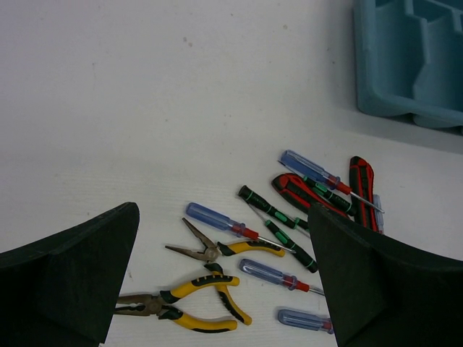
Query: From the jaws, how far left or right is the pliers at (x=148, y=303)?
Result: left 9.2 cm
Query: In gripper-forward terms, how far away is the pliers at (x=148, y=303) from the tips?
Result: 1.1 cm
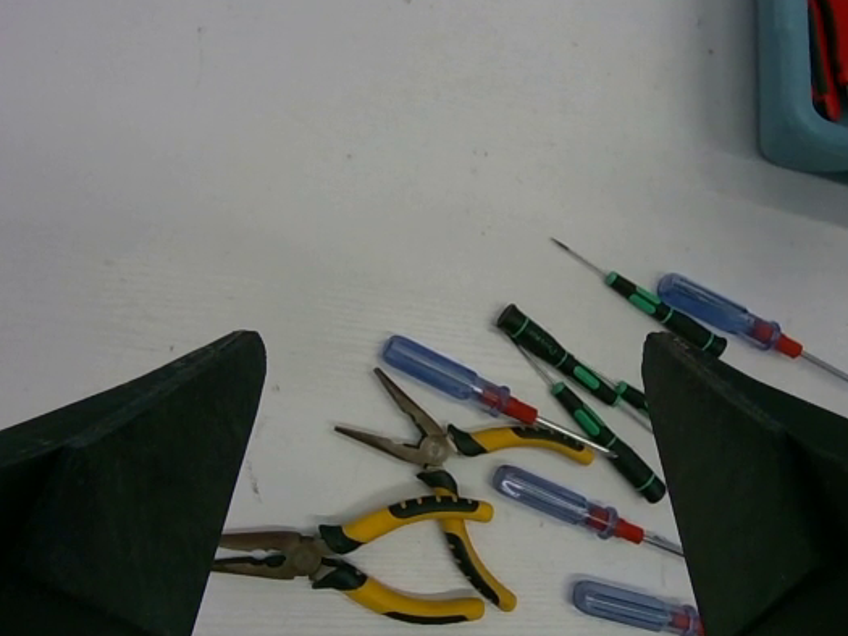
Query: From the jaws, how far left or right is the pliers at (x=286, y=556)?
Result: left 9.4 cm
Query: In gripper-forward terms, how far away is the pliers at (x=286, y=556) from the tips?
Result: 1.3 cm
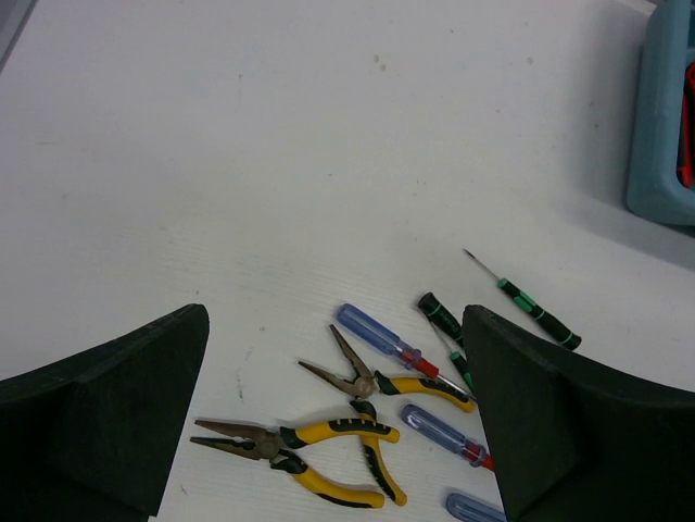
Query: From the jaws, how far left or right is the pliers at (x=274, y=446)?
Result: left 5.3 cm
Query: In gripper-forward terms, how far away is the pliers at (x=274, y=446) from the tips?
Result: 1.8 cm
